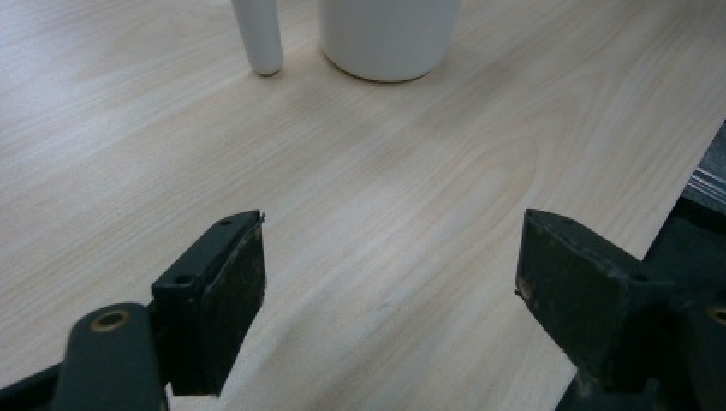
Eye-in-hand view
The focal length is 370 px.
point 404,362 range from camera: 4.6 inches.
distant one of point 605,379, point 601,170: Point 601,170.
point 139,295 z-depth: 4.9 inches.
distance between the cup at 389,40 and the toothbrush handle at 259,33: 2.3 inches.
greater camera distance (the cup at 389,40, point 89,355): The cup at 389,40.
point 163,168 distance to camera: 6.1 inches.
